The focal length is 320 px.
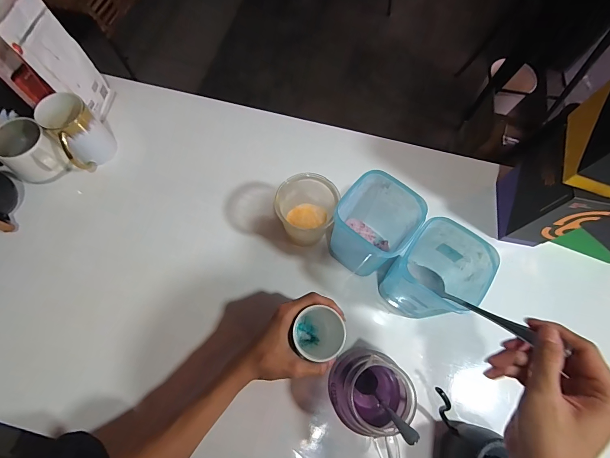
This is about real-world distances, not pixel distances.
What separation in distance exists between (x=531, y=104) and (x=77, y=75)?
6.116ft

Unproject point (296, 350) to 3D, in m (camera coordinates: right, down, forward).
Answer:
(-0.010, 0.144, 0.377)

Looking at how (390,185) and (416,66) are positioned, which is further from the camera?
(416,66)

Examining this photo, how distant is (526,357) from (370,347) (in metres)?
0.216

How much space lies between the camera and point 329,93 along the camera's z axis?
6.297 feet

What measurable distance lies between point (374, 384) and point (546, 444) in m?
0.209

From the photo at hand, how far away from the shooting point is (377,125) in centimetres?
194.1

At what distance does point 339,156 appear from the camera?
1.877 feet

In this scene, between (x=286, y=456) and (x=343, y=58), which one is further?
(x=343, y=58)

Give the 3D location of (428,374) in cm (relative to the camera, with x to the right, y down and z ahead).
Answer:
(17.5, 20.7, 45.3)

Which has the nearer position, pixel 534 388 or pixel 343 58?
pixel 534 388

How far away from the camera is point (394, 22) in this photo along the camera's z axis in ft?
5.859

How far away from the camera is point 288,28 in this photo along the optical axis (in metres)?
1.756

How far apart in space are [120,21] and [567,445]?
194.1 cm

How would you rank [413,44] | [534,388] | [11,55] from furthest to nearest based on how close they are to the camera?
[413,44] → [11,55] → [534,388]

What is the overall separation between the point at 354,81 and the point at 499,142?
3.046 ft

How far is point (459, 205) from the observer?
552 millimetres

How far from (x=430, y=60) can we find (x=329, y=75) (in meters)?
0.577

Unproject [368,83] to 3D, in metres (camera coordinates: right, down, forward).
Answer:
(0.376, -0.867, 1.904)

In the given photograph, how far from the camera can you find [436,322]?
47.4 cm

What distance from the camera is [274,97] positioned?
1841 mm

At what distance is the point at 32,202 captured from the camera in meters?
0.528

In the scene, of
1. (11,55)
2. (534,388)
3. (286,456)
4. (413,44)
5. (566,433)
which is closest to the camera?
(566,433)
